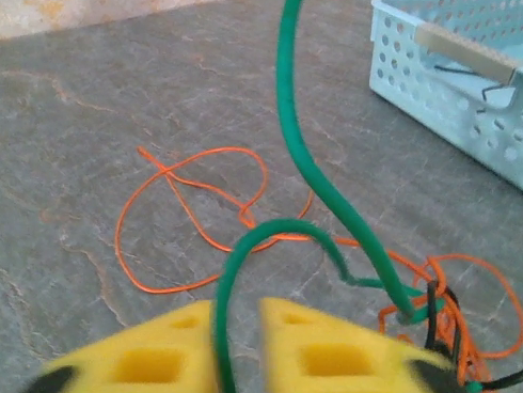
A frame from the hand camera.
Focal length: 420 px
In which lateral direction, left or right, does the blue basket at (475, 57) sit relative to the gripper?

right

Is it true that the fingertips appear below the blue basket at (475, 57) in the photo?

yes

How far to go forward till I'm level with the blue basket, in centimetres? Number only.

19.7

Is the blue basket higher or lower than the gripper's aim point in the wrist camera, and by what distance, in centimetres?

1.6 up

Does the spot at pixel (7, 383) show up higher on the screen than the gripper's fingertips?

no

